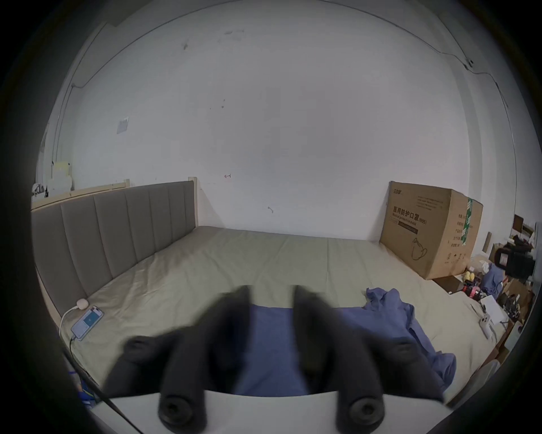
Compute the depth of the spot at (196,159) in camera coordinates. In cm, please.
109.8cm
What's the camera's distance to the spot at (248,240) (cm)?
98.6cm
What is the depth value of the spot at (225,188) (cm)?
114.0cm
Give me the range from the camera to the spot at (140,214). In cm, please.
60.1cm
Looking at this photo, what's the depth of the spot at (146,252) (cm)?
64.0cm
How much farther away does the spot at (404,151) sit than the spot at (196,282) (cm)?
40.0cm
For the log: distance between the spot at (225,188) and the spot at (196,282) (cm)?
76.2cm
